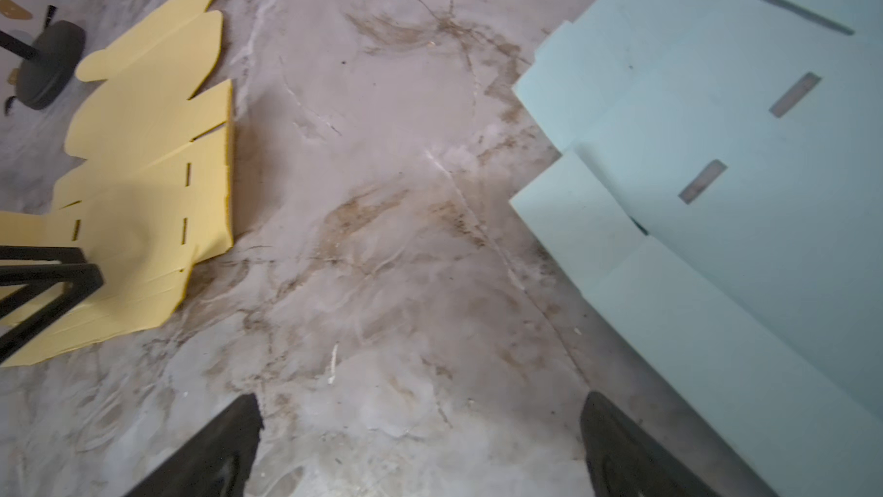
The yellow sheet at (141, 206): left or right of the hand?
Left
What is the remaining forward travel for the fingers to reach the yellow sheet at (141, 206)? Use centimetres.
Approximately 18.9 centimeters
